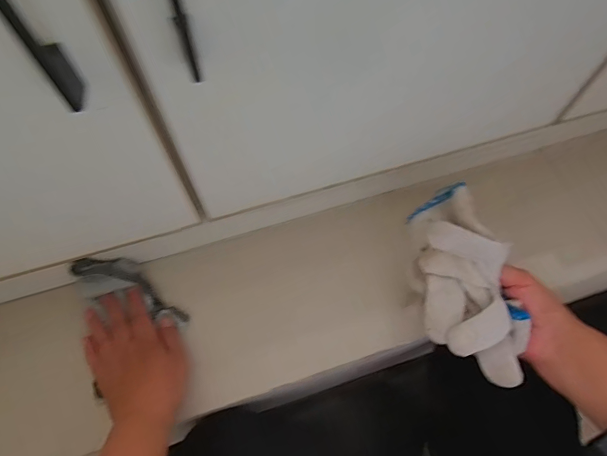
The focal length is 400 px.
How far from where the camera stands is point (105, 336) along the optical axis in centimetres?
42.7

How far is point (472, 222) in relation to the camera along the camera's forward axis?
375 millimetres

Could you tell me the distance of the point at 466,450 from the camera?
1.634 feet

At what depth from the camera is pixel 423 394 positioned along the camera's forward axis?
0.53 m

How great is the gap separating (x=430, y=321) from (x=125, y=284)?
0.33 meters

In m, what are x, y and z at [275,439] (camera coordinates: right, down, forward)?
(-0.035, 0.270, 0.513)

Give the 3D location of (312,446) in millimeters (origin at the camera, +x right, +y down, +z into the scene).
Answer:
(11, 281, 517)

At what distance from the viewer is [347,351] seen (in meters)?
0.60

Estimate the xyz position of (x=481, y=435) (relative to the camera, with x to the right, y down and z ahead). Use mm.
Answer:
(221, 257, 498)

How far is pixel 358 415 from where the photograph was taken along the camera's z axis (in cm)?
53.6

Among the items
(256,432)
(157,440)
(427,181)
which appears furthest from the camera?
(427,181)

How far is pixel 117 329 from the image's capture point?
0.43m

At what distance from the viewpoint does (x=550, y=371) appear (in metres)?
0.36

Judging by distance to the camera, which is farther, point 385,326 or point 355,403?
point 385,326

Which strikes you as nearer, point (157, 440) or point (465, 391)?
point (157, 440)

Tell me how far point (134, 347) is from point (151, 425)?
0.09 m

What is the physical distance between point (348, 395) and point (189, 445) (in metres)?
0.21

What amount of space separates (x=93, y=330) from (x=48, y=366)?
6.98 inches

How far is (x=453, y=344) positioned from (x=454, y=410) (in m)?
0.21

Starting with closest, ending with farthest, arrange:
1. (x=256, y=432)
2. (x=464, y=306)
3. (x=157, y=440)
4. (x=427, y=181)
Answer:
1. (x=157, y=440)
2. (x=464, y=306)
3. (x=256, y=432)
4. (x=427, y=181)

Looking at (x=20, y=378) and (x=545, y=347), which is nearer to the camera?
(x=545, y=347)

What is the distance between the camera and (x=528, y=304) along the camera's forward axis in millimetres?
370
